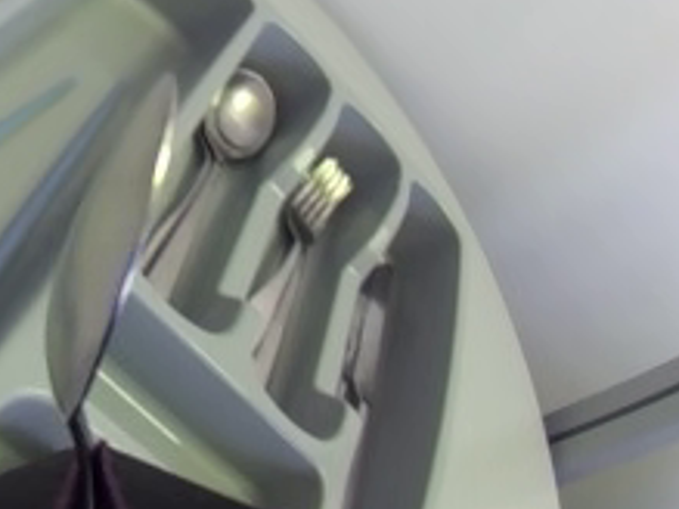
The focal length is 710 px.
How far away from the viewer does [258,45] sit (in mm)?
398

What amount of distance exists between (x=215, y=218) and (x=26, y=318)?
16.2 cm

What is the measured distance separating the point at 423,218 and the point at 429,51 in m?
0.29

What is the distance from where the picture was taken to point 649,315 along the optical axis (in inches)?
32.46

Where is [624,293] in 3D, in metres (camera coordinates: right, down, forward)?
(0.355, 0.042, 0.814)

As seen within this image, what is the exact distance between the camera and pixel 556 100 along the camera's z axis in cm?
69.9

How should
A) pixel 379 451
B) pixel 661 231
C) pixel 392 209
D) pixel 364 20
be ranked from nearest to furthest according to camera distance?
1. pixel 379 451
2. pixel 392 209
3. pixel 364 20
4. pixel 661 231

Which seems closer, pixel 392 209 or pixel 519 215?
pixel 392 209

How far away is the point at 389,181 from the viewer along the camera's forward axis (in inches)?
16.91

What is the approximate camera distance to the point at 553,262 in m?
0.81

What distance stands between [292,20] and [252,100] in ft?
0.71

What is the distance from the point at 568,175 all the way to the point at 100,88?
55.6 centimetres

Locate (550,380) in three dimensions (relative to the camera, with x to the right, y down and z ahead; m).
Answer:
(0.291, 0.159, 0.910)

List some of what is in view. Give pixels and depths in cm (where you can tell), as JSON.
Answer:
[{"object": "knife", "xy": [367, 330], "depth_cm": 42.0}, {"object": "fork", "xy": [308, 206], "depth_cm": 41.1}, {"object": "spoon", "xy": [113, 221]}]

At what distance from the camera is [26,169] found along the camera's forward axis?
10.64 inches

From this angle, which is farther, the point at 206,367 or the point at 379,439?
the point at 379,439

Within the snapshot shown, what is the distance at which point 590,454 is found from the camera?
0.61 m

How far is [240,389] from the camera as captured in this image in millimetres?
248
